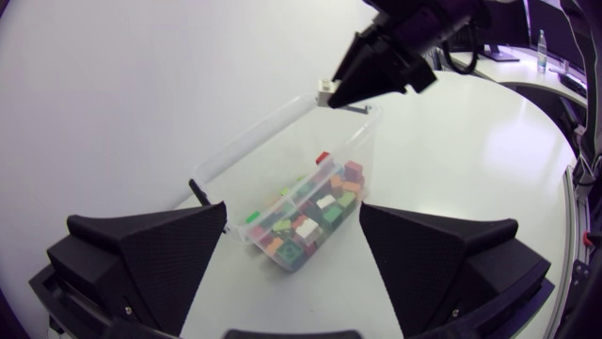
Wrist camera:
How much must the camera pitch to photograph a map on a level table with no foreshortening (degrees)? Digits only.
51

